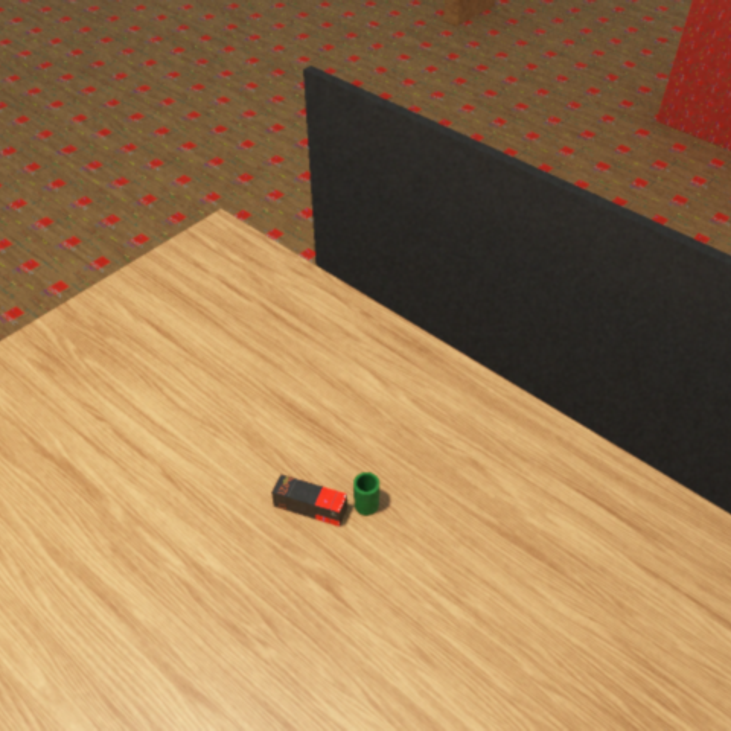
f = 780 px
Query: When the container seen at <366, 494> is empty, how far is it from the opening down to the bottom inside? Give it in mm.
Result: 44 millimetres
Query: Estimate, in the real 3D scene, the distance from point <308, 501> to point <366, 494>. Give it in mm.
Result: 70 millimetres
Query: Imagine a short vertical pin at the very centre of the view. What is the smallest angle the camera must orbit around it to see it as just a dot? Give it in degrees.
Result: 42°
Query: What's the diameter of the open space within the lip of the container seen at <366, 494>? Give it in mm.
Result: 24 millimetres
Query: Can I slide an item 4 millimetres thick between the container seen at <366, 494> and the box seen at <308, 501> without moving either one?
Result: yes
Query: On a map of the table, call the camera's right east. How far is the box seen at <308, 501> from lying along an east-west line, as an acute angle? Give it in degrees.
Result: 20°
